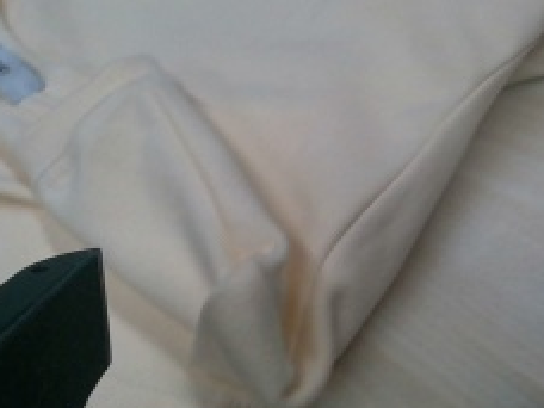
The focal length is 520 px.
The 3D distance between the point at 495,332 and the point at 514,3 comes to 9.8cm.
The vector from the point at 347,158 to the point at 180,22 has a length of 11.5cm.
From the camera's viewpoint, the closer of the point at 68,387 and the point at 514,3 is the point at 68,387.
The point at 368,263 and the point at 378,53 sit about 7.5cm from each other.
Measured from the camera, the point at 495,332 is 11.4cm away.
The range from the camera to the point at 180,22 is 21.8cm.
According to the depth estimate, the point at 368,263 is 12.5cm from the camera.
